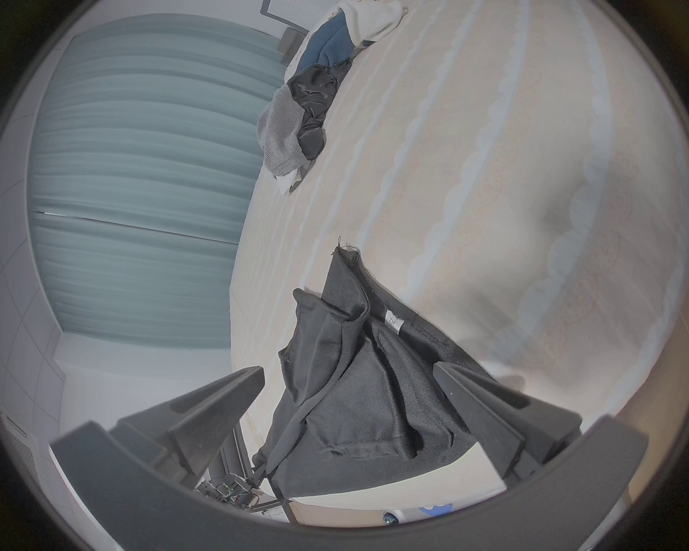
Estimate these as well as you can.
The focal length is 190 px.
<question>The spot at pixel (198, 324) or the spot at pixel (338, 213): which one is farther away from the camera?</question>
<answer>I'd go with the spot at pixel (198, 324).</answer>
<question>Guess how far the spot at pixel (380, 253) is from the lens.</question>
<answer>The depth is 167 millimeters.</answer>
<question>Hey, which is nearer the camera, the spot at pixel (206, 230) or the spot at pixel (365, 137)?</question>
<answer>The spot at pixel (365, 137) is nearer.</answer>
<question>How far from the spot at pixel (198, 324) is the spot at pixel (365, 137)?</question>
<answer>Around 2520 millimeters.</answer>
